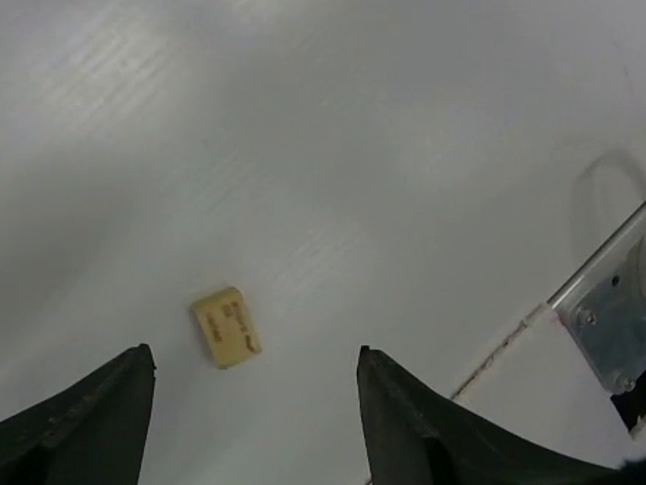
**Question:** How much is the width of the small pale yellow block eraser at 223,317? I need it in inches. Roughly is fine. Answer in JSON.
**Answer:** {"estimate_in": 1}

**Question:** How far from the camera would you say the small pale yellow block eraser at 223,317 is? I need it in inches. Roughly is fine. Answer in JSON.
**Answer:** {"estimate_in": 10}

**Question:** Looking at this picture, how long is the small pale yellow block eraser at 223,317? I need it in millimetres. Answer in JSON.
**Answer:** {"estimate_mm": 35}

